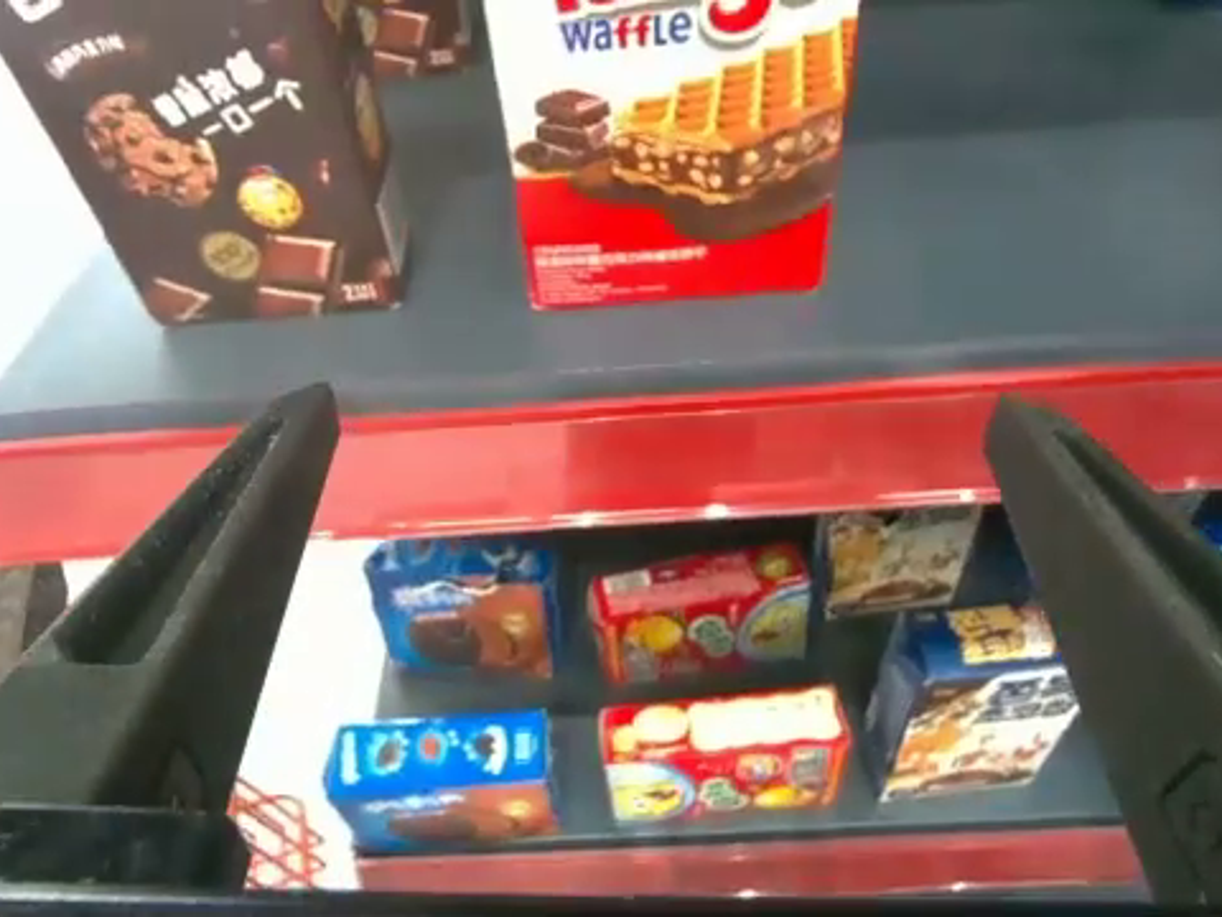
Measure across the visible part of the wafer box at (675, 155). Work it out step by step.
Actual size ≈ 9.1 cm
Edges: (512, 155), (838, 155)
Size in the image = 838 - 512 = 326 px
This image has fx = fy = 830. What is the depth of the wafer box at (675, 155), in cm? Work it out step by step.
Distance = focal length × actual size / size in the image = 830 × 9.1 / 326 = 23.2 cm
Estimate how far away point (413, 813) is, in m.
0.51
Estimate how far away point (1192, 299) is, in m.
0.26
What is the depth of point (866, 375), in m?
0.25
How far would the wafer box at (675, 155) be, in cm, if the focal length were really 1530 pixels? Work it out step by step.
Distance = focal length × actual size / size in the image = 1530 × 9.1 / 326 = 42.7 cm
